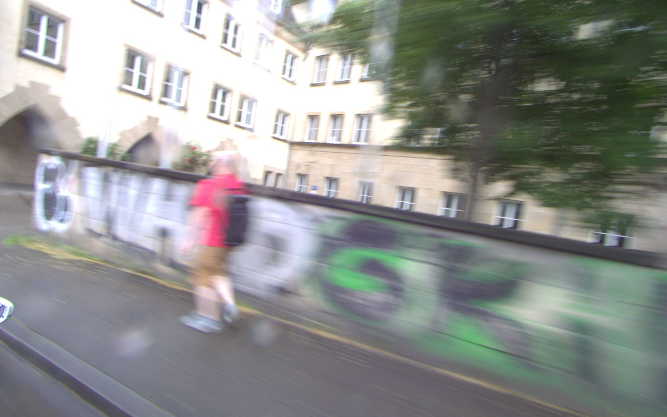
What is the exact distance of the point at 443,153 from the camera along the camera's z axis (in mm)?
6404

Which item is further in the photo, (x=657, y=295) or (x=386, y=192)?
(x=386, y=192)

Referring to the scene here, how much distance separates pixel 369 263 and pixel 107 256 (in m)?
4.63

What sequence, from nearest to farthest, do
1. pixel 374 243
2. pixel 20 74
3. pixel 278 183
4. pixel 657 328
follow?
1. pixel 657 328
2. pixel 374 243
3. pixel 20 74
4. pixel 278 183

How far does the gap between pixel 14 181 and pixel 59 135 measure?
13.3 feet

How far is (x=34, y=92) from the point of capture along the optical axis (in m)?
13.2

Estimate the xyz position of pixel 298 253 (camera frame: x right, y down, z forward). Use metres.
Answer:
(-0.42, 0.39, 3.90)

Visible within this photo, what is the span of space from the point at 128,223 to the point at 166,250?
1.04 metres

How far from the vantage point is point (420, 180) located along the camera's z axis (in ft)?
59.2

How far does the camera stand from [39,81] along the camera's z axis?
43.4 ft

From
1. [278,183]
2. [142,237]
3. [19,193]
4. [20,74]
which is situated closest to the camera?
[142,237]

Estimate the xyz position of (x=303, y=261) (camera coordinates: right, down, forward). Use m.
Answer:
(-0.36, 0.47, 3.86)

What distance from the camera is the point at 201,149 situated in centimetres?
1885

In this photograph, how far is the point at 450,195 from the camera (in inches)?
682

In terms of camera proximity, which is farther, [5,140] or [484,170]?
[5,140]

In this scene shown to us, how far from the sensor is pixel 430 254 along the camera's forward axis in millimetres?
3220

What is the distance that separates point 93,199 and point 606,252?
7.07m

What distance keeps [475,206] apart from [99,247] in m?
5.93

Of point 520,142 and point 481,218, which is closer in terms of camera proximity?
point 520,142

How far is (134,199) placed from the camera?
537 cm

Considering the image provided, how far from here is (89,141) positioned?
47.7ft

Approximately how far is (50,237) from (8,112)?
32.5 ft

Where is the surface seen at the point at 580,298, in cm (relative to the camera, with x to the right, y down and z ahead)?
(191, 60, 266)
